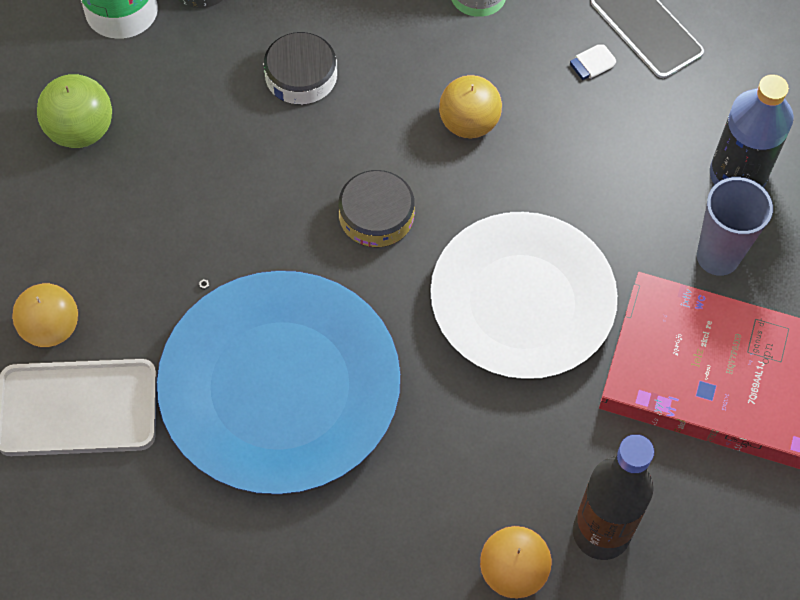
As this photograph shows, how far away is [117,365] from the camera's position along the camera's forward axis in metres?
1.590

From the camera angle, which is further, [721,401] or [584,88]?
[584,88]

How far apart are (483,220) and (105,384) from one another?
0.450 m

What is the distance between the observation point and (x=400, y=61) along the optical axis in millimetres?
1781

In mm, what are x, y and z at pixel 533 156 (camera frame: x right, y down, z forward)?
(155, -166, 1723)

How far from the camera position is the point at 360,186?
1.661 metres

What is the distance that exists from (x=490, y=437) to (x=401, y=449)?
0.095 m

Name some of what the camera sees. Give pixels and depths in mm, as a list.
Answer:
- plate (278,382): 1586 mm

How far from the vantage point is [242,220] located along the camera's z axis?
1.680 meters

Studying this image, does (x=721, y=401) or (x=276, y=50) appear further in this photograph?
(x=276, y=50)

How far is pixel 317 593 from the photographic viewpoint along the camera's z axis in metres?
1.488

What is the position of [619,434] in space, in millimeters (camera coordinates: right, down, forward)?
(232, 142, 1569)

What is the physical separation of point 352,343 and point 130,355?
240 mm

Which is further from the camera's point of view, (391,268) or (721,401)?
(391,268)

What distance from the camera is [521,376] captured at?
5.154 feet

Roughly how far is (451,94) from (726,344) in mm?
417

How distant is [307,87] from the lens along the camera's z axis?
1.722 m

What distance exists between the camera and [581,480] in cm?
154.5
